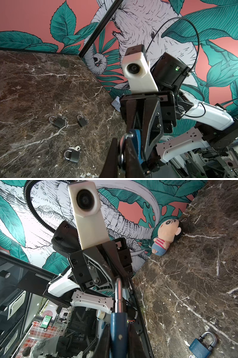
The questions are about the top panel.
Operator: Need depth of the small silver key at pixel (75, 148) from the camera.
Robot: approximately 15 inches
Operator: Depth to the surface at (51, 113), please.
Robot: approximately 15 inches
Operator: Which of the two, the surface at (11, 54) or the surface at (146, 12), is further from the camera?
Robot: the surface at (146, 12)
